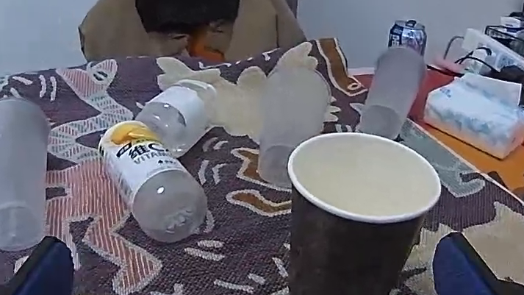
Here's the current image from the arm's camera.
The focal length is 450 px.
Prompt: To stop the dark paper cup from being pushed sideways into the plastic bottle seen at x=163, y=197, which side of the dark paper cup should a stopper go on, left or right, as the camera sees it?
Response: left

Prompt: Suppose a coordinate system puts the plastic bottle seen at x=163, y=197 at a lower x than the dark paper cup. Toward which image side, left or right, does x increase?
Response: right

